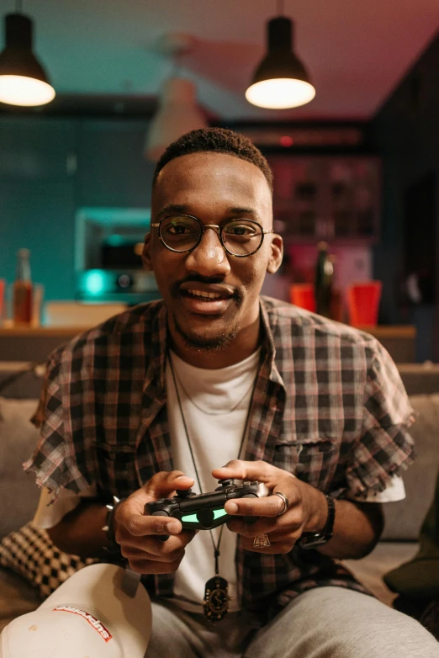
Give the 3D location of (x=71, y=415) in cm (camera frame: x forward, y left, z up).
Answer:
(108, 26, -15)

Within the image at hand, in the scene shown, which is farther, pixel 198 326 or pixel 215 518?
pixel 198 326

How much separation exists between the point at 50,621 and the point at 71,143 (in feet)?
15.5

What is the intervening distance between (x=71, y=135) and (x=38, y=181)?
48 centimetres

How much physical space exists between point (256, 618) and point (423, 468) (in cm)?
74

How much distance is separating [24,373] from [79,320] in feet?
3.40

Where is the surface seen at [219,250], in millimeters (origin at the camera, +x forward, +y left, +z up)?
(964, 1, 126)

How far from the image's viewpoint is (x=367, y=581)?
140 cm

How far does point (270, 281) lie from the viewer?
5469 millimetres

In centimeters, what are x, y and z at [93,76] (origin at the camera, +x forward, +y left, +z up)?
(434, 91, 183)

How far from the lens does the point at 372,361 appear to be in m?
1.09

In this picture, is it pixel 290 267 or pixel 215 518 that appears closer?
pixel 215 518

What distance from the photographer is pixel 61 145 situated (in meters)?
5.00

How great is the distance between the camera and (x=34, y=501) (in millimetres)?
1574

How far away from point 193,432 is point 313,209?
4.27 meters

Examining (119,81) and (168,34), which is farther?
(119,81)

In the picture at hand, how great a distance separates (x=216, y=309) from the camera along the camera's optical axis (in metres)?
0.98

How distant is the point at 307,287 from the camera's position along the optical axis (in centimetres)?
277

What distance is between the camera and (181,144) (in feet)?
3.41

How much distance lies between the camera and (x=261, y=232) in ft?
3.29

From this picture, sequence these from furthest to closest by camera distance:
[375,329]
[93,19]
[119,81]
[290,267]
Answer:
[290,267]
[119,81]
[93,19]
[375,329]

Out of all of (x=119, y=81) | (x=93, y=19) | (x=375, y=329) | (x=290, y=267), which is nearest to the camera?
(x=375, y=329)

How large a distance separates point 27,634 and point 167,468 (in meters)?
0.34
